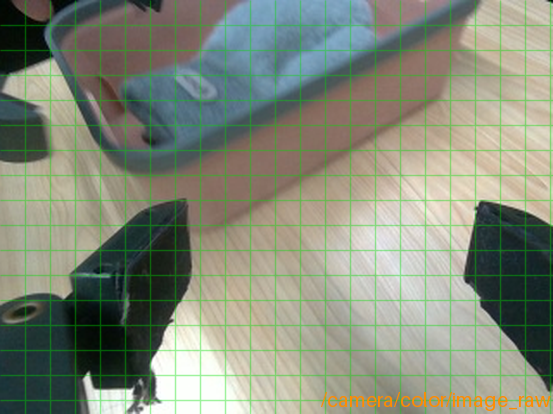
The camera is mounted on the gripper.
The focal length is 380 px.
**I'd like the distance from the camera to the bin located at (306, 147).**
24.6 centimetres

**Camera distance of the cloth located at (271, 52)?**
27.8 centimetres

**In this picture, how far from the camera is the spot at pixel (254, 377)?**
20.2 centimetres

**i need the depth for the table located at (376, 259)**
23.0 centimetres

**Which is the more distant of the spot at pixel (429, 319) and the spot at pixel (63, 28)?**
The spot at pixel (63, 28)

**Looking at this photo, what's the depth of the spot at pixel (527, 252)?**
7.3 centimetres

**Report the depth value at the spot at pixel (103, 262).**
6.7 centimetres

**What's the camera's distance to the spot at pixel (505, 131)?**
27.4 centimetres

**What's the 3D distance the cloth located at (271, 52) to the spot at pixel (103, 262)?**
24.7 centimetres

